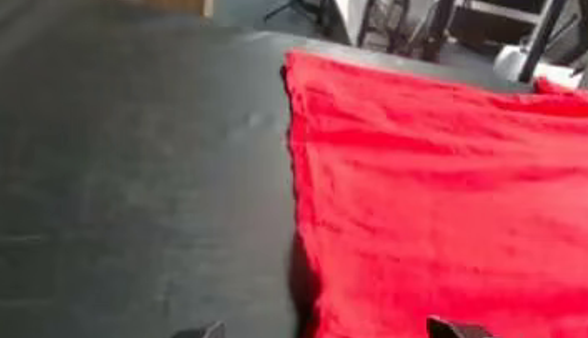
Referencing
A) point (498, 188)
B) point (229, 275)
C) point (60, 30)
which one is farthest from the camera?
point (60, 30)

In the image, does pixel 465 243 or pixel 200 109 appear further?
pixel 200 109

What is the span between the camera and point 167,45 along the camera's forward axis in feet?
1.72

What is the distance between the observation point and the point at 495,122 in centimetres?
51.6

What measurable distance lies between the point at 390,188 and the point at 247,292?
0.15 m

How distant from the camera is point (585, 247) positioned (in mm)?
364

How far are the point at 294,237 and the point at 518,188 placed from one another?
203mm

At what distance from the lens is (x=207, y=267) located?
10.96 inches

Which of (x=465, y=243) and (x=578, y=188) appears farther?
(x=578, y=188)

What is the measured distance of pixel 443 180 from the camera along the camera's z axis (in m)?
0.40

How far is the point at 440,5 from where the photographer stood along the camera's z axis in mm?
2232

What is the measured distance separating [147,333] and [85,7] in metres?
0.43

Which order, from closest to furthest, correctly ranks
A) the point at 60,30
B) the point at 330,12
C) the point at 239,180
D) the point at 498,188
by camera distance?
the point at 239,180 → the point at 498,188 → the point at 60,30 → the point at 330,12

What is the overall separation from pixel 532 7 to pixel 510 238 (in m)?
4.08

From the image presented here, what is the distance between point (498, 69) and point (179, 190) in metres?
3.10

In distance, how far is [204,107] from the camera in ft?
1.41

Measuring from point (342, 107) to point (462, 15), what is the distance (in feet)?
12.68

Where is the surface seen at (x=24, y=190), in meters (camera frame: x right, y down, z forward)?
(-0.146, 0.012, 0.299)

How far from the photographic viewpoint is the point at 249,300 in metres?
0.26

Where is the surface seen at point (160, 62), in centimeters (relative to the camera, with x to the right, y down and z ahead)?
(-11.6, -9.2, 48.8)

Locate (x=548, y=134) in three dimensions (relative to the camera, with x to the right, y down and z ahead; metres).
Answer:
(0.247, -0.034, 0.526)

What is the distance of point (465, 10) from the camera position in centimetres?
396.8
